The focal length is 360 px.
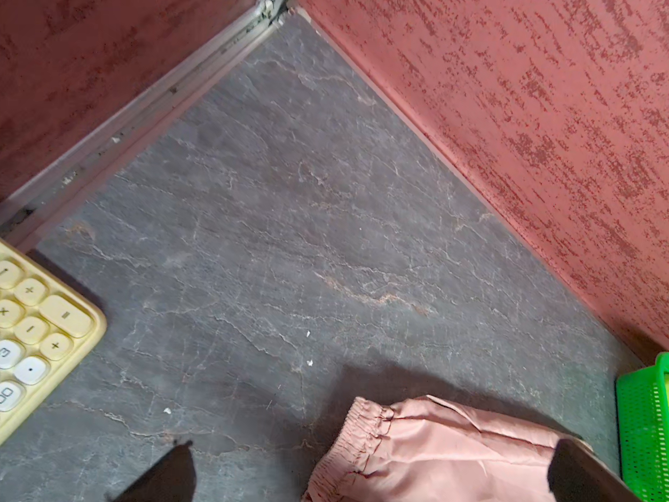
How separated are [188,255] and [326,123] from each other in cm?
25.4

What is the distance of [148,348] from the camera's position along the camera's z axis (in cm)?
33.2

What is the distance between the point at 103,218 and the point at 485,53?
19.49 inches

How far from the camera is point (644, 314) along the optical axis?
676mm

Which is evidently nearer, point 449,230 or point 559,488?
point 559,488

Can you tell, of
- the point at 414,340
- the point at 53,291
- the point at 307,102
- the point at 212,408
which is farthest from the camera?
the point at 307,102

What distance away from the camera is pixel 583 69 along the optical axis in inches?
17.28

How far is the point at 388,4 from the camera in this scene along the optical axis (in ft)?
1.669

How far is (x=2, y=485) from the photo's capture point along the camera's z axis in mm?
271

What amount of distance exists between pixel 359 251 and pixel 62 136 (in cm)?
31.9

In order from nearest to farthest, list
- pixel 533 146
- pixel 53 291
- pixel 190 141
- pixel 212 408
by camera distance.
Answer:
pixel 53 291
pixel 212 408
pixel 190 141
pixel 533 146

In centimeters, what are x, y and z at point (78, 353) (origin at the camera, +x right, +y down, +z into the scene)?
(-19.1, 7.2, 29.4)

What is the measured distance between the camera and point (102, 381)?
0.311m

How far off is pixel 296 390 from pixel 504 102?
1.556ft

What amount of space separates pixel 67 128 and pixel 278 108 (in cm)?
21.7

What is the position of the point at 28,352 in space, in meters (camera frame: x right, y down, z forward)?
(-0.215, 0.068, 0.281)

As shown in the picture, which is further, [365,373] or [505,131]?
[505,131]

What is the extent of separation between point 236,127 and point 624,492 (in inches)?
17.52

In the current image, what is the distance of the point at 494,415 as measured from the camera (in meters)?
0.437

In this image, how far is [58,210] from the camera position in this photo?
0.354 metres

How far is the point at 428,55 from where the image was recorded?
1.738ft

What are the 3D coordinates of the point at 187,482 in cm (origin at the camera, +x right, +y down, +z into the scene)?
(-3.7, 5.6, 9.6)

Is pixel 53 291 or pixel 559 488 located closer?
pixel 559 488
